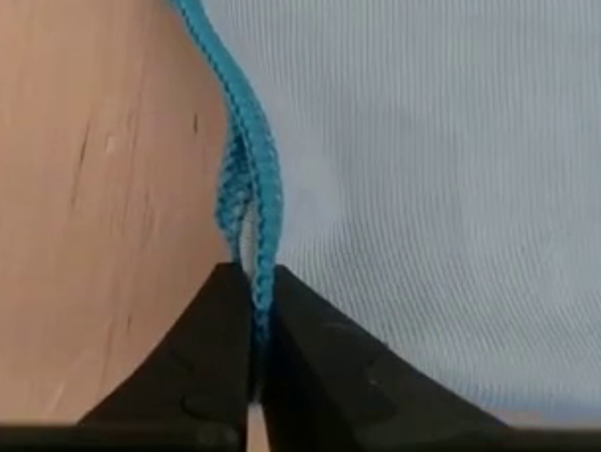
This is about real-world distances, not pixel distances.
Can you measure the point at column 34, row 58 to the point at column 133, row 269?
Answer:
5.1 cm
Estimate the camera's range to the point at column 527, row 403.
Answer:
13.9 cm
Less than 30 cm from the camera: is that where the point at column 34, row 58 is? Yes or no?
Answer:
Yes
